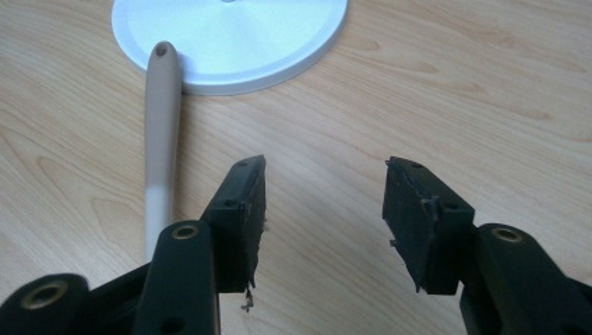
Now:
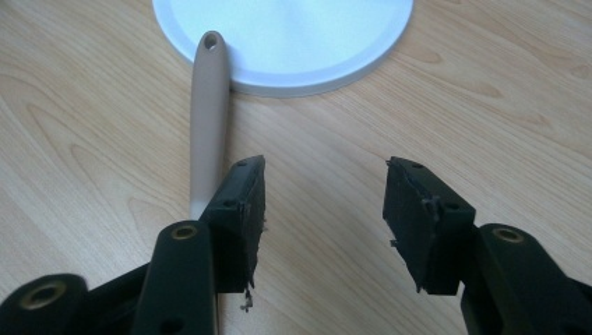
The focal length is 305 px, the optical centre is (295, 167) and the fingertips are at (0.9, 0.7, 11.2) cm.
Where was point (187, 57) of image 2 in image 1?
[144, 69]
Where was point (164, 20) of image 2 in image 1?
[122, 39]
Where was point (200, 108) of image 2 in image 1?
[153, 112]
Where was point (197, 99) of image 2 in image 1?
[150, 104]
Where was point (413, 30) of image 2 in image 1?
[351, 24]
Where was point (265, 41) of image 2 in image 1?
[214, 46]
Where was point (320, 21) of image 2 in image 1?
[264, 24]
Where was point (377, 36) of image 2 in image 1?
[317, 32]
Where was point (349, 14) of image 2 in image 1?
[290, 16]
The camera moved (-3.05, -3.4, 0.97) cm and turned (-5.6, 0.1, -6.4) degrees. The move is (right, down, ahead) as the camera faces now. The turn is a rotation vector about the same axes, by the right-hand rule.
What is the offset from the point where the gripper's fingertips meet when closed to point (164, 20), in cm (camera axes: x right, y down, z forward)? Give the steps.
In image 1: (122, 39)
Lens distortion: small
With the camera's turn undone = (122, 39) rotated by (5.6, -0.1, 6.4) degrees = (130, -18)
Shift in y = -18 - 20 = -38 px
Pixels from centre = -18 - 167 = -185 px
Depth = (focal length × move down - pixels from centre × move ahead) / shift = (305 × (-3.4) - (-185) × 0.97) / (-38) = (-1037 - (-179.45)) / (-38) = -857.55 / (-38) = 22.6 cm
Right of the camera ≈ -9.9 cm
Down from the camera ≈ -11.1 cm
Offset = (right, down, depth) - fingertips = (-9.9, -11.1, 22.6) - (0.9, 0.7, 11.2) = (-10.8, -11.8, 11.4) cm
Would the fingertips close on that exact spot? no
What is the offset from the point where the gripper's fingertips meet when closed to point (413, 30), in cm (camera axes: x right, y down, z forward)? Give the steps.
In image 1: (351, 24)
Lens distortion: small
With the camera's turn undone = (351, 24) rotated by (5.6, -0.1, 6.4) degrees = (371, -6)
Shift in x = 371 - 413 = -42 px
Pixels from centre = 371 - 295 = 76 px
Depth = (focal length × move right - pixels from centre × move ahead) / shift = (305 × (-3.05) - 76 × 0.97) / (-42) = (-930.25 - 73.72) / (-42) = -1003.97 / (-42) = 23.9 cm
Right of the camera = (x - centre x) × depth / focal length = (413 - 295) × 23.9 / 305 = 9.2 cm
Down from the camera = (y - centre y) × depth / focal length = (30 - 167) × 23.9 / 305 = -10.7 cm
Offset = (right, down, depth) - fingertips = (9.2, -10.7, 23.9) - (0.9, 0.7, 11.2) = (8.3, -11.4, 12.7) cm
Would the fingertips close on that exact spot? no
